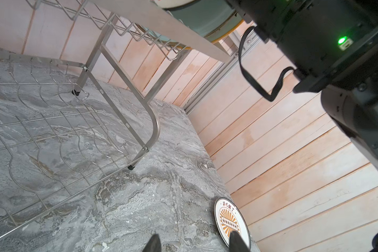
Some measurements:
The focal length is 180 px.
axial distance tip to the rack at pixel (x=55, y=130) = 266 millimetres.
the rack at pixel (x=55, y=130) left or right of hand = Left.
